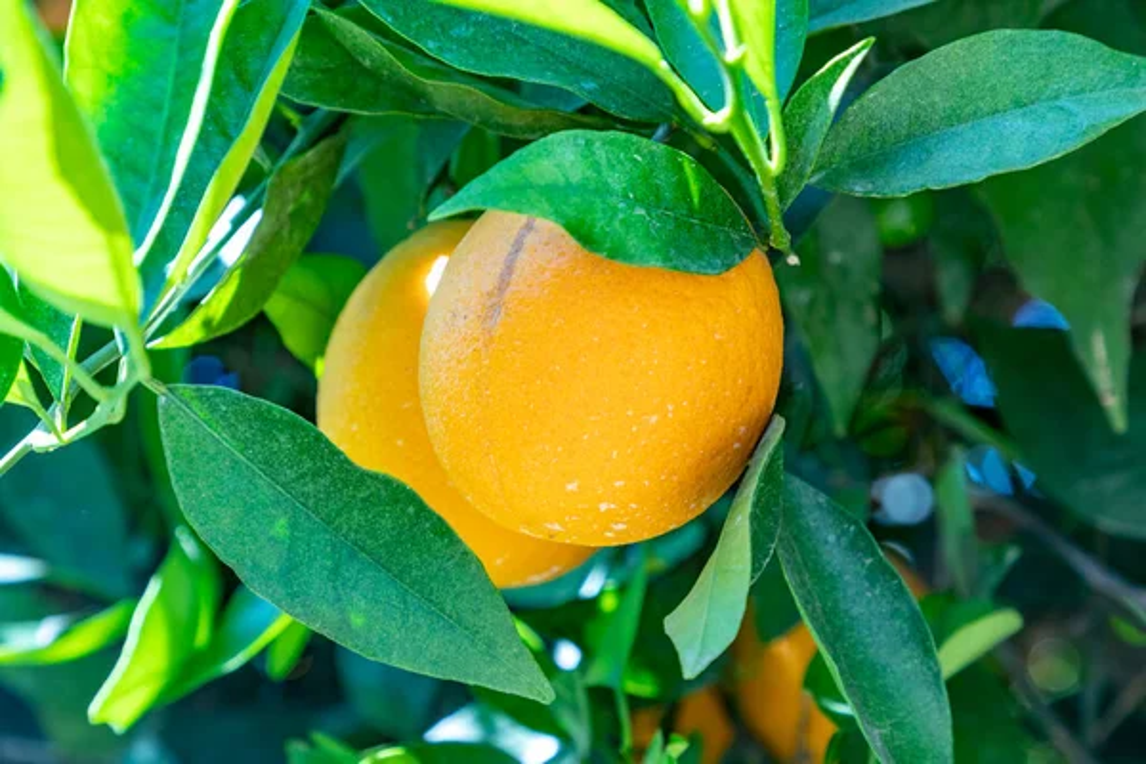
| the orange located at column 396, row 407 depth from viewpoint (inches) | 17.5 |
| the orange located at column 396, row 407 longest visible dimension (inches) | 2.8 |
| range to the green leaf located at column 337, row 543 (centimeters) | 39.6 |
